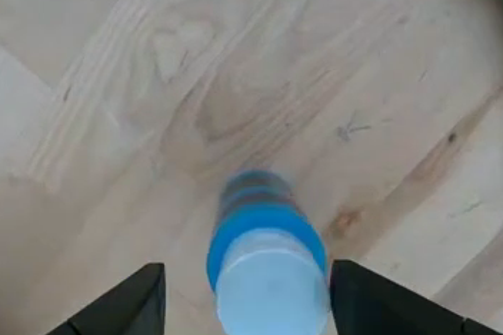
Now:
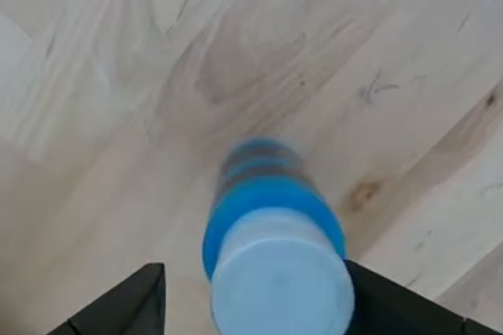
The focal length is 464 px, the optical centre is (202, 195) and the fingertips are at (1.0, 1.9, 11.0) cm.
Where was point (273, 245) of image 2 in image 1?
[266, 256]
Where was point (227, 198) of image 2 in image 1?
[227, 220]
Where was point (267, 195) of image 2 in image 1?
[261, 218]
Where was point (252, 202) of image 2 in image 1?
[248, 223]
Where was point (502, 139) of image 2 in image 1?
[463, 172]
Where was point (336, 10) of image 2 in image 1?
[316, 62]
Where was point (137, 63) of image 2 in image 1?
[143, 108]
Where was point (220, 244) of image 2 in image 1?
[222, 258]
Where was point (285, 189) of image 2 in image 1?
[276, 213]
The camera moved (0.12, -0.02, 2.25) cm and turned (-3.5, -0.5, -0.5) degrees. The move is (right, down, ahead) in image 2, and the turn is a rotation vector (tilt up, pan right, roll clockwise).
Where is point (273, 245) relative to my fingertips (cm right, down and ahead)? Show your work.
Match in image 1: (266, 256)
Lens distortion: small, but the parallax is too slight for a reliable depth
Estimated depth ≈ 8.2 cm
Right of the camera = (x - centre x) · depth / focal length = (273 - 202) · 8.2 / 464 = 1.3 cm
Down from the camera = (y - centre y) · depth / focal length = (245 - 195) · 8.2 / 464 = 0.9 cm
From the fingertips = (right, down, depth) - fingertips = (1.3, 0.9, 8.2) - (1.0, 1.9, 11.0) = (0.3, -1.0, -2.8) cm
Would closing now pinch that exact spot? no
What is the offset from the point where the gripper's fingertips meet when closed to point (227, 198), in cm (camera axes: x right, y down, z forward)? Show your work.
Match in image 1: (227, 220)
Lens distortion: small
With the camera's turn undone = (227, 220) rotated by (3.5, 0.5, 0.5) degrees = (231, 192)
Shift in y = 192 - 198 = -6 px, too small to triangulate
Estimated depth ≈ 11.0 cm
Right of the camera = (x - centre x) · depth / focal length = (227 - 202) · 11.0 / 464 = 0.6 cm
Down from the camera = (y - centre y) · depth / focal length = (198 - 195) · 11.0 / 464 = 0.1 cm
From the fingertips = (right, down, depth) - fingertips = (0.6, 0.1, 11.0) - (1.0, 1.9, 11.0) = (-0.4, -1.8, 0.0) cm
Would closing now pinch that exact spot? maybe
